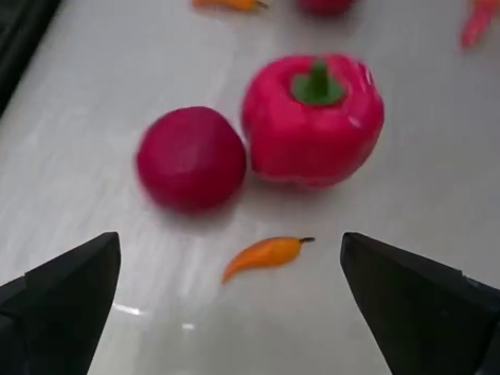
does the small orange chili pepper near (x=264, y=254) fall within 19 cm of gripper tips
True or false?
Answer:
True.
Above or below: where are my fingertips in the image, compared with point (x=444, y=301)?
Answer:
Above.
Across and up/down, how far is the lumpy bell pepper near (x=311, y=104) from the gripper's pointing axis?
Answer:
4.4 cm right, 3.9 cm up.
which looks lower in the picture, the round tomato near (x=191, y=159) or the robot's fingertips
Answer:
The robot's fingertips.
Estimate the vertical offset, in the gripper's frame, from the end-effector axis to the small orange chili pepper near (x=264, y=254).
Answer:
5.1 cm down.
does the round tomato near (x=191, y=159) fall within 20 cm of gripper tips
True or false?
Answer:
True.
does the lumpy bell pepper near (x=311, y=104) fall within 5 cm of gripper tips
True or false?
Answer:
False.
